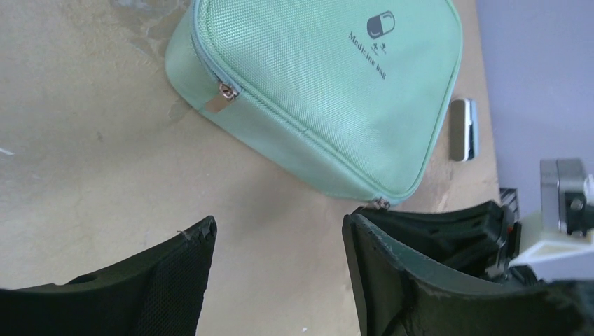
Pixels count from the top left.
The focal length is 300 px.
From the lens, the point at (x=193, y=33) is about 7.1 inches away.
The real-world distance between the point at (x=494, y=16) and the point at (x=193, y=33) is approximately 24.3 inches.
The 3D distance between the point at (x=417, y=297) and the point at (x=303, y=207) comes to 10.4 inches.
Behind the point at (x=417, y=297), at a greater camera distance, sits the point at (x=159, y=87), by 6.7 inches.
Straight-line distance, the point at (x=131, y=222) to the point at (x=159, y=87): 4.4 inches.
